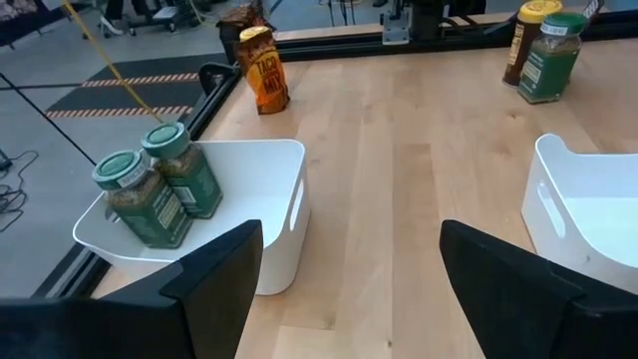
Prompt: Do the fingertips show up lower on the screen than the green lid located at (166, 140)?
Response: yes

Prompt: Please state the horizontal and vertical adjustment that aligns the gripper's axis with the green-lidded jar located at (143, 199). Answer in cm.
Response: 17.8 to the left, 6.2 down

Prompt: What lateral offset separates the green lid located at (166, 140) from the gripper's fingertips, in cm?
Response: 16.1 to the left

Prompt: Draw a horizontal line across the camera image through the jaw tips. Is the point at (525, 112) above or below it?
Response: above

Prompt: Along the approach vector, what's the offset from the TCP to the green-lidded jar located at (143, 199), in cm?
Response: 18.0

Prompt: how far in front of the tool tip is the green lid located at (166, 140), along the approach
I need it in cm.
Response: 21.0

